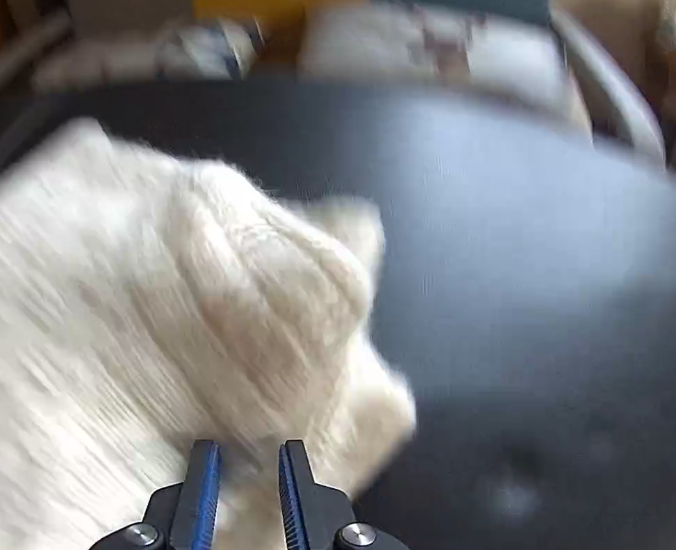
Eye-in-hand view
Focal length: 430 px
The picture puts the round black table seen at (x=570, y=283) at a depth of 214 mm.
Going straight from the round black table seen at (x=570, y=283) to the sweater seen at (x=118, y=338) covers 221 mm.
The distance between the lens and the sweater seen at (x=118, y=338) is 123 mm.
By my estimate, the point at (x=381, y=257) is 218 mm from the camera.
The point at (x=141, y=421) appears at a camera distance of 117 mm.
The range offset of the point at (x=405, y=44) beyond the point at (x=182, y=79) is 214 mm.
The camera's distance to the point at (x=297, y=43) is greater than its distance to the point at (x=256, y=345) by 633 mm.
